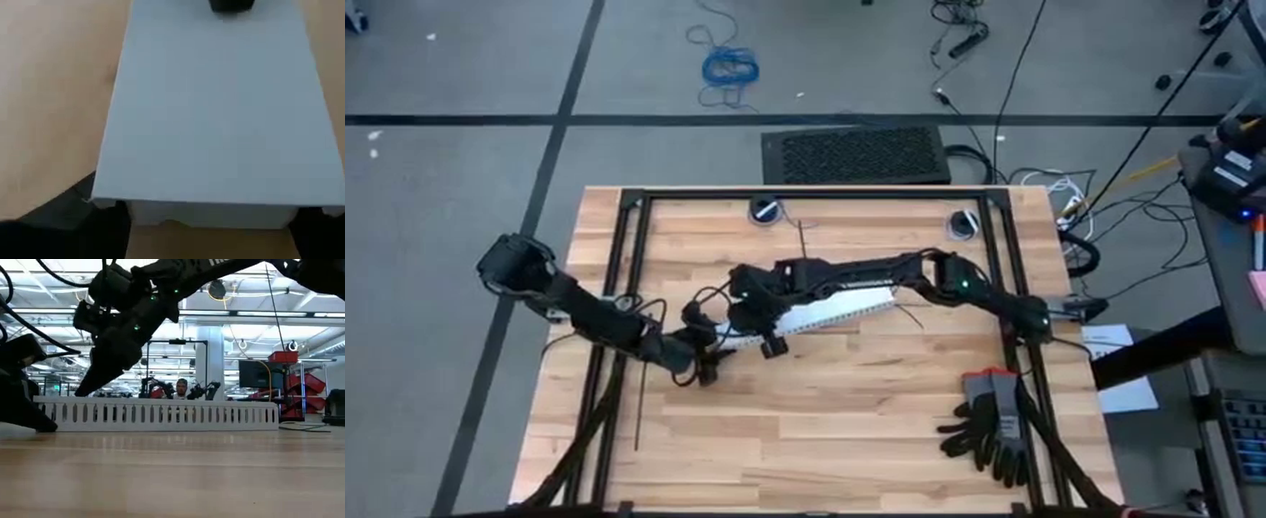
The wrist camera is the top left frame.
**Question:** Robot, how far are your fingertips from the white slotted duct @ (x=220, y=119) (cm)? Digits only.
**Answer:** 3.5

